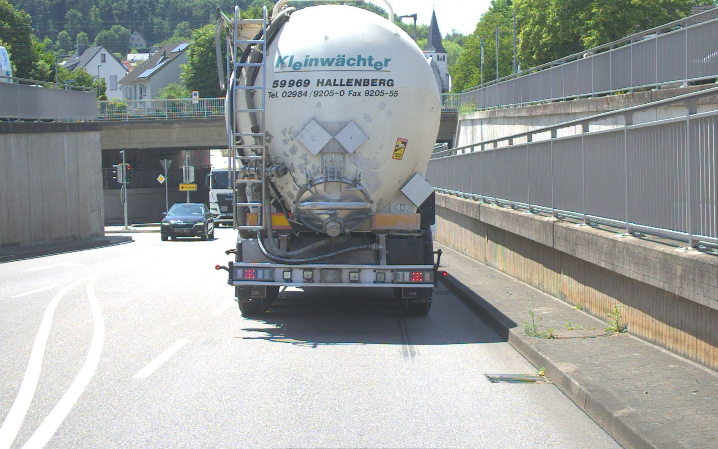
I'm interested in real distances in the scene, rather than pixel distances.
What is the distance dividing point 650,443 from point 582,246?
27.1 feet

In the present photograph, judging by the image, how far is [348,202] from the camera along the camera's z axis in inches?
552

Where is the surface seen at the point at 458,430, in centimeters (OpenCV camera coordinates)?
(68, 139, 852)

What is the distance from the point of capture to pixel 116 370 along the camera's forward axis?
1130 cm

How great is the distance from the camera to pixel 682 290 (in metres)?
10.7

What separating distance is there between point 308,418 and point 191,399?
1.30m

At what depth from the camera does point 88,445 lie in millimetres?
7954

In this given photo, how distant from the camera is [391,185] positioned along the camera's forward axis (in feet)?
47.1

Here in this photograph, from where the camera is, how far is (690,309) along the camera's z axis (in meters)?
10.9

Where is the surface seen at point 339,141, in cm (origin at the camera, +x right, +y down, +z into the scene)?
(-18, -85, 1403)

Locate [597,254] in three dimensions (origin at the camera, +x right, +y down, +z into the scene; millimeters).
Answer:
(2744, 392, 14635)

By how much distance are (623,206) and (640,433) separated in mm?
6356

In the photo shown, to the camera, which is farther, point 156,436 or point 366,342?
point 366,342

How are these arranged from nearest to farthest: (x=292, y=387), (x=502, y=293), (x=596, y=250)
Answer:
(x=292, y=387), (x=596, y=250), (x=502, y=293)

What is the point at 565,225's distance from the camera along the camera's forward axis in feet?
55.7

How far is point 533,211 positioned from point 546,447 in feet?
45.8

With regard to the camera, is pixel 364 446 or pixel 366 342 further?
pixel 366 342

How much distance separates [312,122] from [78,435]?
21.1 feet

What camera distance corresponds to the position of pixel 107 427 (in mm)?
8650

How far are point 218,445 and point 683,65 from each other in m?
19.7

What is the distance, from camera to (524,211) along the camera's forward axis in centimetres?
2172

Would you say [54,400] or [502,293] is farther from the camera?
[502,293]

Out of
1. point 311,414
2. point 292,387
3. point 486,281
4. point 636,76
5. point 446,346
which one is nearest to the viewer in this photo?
point 311,414
